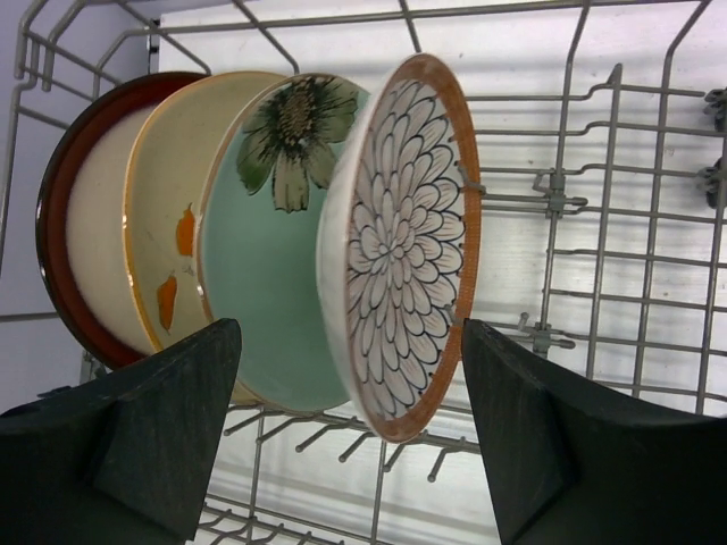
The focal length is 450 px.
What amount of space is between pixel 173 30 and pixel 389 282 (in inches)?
14.04

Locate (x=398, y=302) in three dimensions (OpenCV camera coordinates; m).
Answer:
(0.020, 0.015, 0.274)

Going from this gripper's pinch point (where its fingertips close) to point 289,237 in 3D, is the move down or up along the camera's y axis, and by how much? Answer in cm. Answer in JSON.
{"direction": "up", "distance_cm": 3.9}

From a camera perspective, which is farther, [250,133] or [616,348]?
[616,348]

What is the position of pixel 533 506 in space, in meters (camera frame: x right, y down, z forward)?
(0.032, 0.044, 0.084)

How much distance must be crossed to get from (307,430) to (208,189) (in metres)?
0.26

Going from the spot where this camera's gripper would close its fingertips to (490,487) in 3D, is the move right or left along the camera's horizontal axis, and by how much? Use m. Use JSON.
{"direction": "right", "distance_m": 0.038}

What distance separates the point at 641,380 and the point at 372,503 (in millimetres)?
234

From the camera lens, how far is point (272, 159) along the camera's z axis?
0.761 ft

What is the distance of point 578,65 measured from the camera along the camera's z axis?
1.092ft

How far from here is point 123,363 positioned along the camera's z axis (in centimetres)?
24.8

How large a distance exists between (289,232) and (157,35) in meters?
0.34

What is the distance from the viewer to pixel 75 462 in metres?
0.07

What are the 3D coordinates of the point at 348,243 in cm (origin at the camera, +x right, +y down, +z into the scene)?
(-0.7, -1.2, 15.9)

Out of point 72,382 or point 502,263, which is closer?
point 502,263

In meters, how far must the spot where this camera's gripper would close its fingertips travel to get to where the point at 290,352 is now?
0.10

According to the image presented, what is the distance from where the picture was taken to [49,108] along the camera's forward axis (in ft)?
1.12

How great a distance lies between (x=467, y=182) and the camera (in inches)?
12.06

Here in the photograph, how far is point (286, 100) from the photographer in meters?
0.23

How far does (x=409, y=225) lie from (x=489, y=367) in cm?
17.8

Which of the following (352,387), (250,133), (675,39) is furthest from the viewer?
(675,39)

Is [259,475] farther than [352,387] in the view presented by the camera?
Yes

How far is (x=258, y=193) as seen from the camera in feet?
0.75

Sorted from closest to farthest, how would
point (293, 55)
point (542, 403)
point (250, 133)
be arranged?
point (542, 403), point (250, 133), point (293, 55)

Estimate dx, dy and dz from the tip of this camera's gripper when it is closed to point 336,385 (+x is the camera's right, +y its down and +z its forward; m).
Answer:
(-0.012, 0.050, 0.124)

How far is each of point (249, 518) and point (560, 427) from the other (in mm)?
409

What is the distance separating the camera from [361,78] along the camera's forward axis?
383mm
